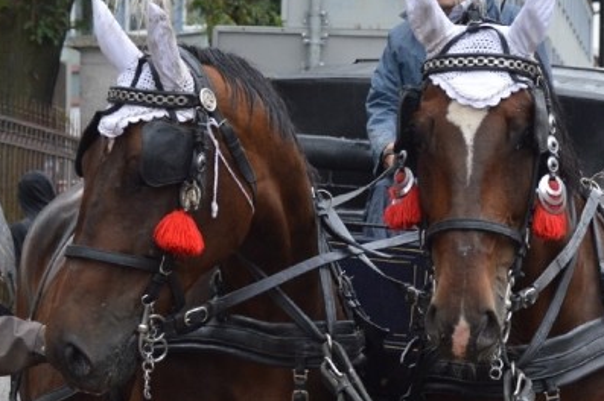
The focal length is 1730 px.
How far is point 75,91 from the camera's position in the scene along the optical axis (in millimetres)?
63603

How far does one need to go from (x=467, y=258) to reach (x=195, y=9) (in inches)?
650

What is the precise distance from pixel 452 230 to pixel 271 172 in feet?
2.70

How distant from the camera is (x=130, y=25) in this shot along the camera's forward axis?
5495mm

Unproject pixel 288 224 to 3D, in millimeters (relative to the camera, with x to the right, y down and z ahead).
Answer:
(-40, 69, 5068)

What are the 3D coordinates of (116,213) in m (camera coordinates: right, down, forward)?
(-0.47, 0.03, 4.46)

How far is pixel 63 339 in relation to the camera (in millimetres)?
4313

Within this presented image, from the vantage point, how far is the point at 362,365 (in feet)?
17.3

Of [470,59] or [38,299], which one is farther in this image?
[38,299]

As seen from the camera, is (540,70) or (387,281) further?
(387,281)

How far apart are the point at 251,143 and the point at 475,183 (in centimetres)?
79

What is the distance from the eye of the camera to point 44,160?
48.2ft

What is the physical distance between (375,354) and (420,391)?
0.54 m

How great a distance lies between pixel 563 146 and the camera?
4.82m

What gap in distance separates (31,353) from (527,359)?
1.34 meters

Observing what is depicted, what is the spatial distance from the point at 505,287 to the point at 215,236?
80 cm

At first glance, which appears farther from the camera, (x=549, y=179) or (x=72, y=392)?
(x=72, y=392)

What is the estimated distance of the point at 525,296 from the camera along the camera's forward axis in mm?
4640

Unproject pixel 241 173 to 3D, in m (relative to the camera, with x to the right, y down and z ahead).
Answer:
(-0.17, -0.07, 4.80)

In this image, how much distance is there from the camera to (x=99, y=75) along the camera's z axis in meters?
17.1

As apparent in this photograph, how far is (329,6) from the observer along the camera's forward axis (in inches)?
504
